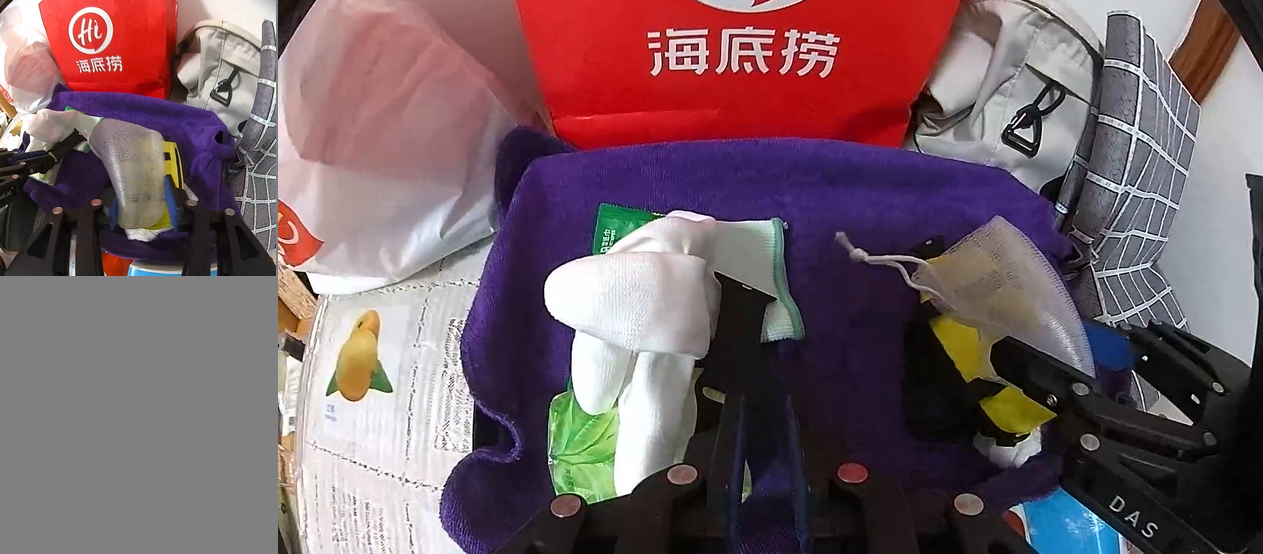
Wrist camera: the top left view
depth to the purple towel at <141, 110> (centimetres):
22
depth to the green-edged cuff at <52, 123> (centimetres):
16
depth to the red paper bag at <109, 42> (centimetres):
15
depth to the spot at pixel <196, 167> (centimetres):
16
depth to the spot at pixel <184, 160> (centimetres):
17
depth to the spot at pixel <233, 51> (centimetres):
11
